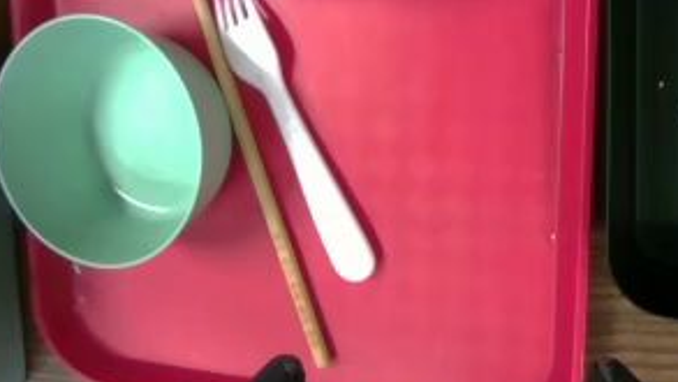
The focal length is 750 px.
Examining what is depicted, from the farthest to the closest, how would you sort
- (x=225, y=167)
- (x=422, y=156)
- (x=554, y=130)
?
(x=225, y=167) > (x=422, y=156) > (x=554, y=130)

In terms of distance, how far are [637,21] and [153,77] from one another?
9.42 inches

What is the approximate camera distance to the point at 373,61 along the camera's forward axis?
35.0 cm

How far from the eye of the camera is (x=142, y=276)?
0.432m

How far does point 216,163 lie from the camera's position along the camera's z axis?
0.368 meters

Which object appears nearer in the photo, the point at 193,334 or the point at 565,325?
the point at 565,325

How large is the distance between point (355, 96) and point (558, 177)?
0.103 metres

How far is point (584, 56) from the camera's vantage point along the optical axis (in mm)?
297

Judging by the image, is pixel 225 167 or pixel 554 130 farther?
pixel 225 167

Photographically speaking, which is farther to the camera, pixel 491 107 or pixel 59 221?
pixel 59 221

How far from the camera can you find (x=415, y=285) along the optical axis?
367mm

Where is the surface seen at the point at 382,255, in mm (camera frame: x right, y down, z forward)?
(23, 31, 370)

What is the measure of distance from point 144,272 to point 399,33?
0.196 metres

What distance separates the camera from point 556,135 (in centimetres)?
32.3

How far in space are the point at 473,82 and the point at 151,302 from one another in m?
0.218

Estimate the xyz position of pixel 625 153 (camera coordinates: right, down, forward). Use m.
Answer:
(0.122, -0.015, 0.306)

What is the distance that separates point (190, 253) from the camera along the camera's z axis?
416 millimetres

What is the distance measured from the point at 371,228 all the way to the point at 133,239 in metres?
0.120

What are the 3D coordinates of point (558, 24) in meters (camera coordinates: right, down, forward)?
(0.095, -0.072, 0.311)

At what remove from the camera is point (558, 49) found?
313mm

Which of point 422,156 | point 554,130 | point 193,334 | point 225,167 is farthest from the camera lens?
point 193,334

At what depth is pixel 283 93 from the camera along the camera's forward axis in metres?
0.367

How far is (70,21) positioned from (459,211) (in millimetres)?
197
